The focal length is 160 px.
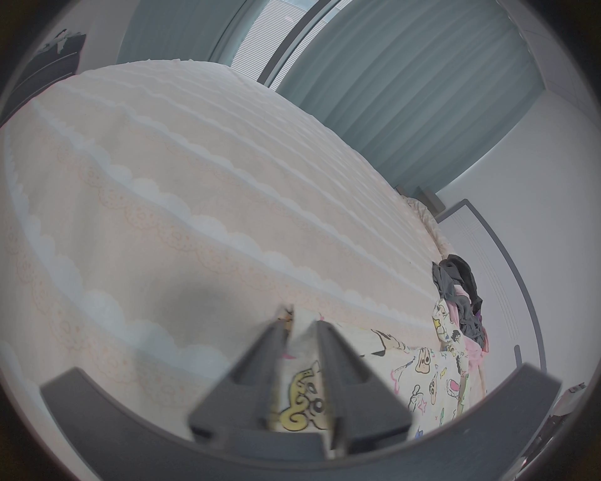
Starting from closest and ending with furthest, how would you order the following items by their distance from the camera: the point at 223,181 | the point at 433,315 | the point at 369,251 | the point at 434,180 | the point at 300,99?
1. the point at 223,181
2. the point at 369,251
3. the point at 433,315
4. the point at 300,99
5. the point at 434,180

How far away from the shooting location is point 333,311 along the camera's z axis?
13.0cm

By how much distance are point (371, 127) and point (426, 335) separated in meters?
1.299

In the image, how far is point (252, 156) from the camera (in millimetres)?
186

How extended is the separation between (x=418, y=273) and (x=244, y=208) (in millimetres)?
414

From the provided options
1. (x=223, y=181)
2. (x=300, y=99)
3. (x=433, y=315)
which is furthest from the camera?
(x=300, y=99)

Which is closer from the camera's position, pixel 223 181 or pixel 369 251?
pixel 223 181

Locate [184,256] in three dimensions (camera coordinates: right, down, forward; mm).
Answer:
(-69, 9, 85)

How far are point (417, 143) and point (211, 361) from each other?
1.628m

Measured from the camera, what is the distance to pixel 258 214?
140 mm

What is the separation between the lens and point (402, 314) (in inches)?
7.77

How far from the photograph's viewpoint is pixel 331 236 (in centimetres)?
19.1

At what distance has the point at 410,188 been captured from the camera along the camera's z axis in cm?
137.1

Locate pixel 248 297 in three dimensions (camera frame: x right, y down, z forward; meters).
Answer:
(-0.032, 0.036, 0.096)

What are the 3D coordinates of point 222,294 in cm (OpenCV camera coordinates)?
(-4.5, 3.2, 8.8)

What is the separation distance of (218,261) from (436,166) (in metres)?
1.816

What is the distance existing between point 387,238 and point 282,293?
0.296m

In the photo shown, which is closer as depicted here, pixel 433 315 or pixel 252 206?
pixel 252 206

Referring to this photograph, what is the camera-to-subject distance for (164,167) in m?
0.104

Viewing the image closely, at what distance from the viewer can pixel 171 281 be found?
0.073 meters

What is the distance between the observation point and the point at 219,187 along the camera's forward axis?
5.10 inches

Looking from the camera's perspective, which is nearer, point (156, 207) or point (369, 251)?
point (156, 207)

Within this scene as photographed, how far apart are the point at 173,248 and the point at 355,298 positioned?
16.1 centimetres
